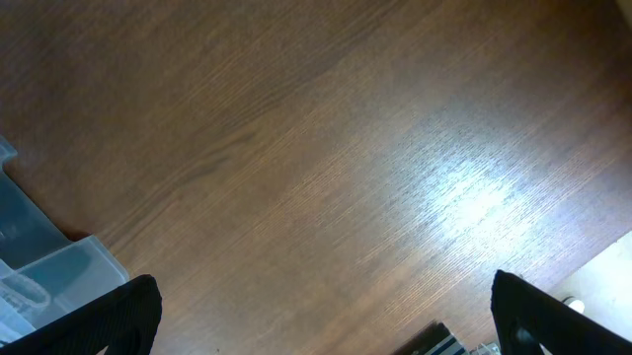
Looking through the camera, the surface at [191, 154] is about 327 mm away.
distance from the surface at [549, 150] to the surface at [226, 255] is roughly 379 mm
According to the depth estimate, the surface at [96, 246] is 333 mm from the camera.
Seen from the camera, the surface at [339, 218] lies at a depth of 352 mm.
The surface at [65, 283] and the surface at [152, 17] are 259 mm apart.
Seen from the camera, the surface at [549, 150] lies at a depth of 357 mm.
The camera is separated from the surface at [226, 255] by 350 mm.
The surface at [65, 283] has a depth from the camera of 290 mm.
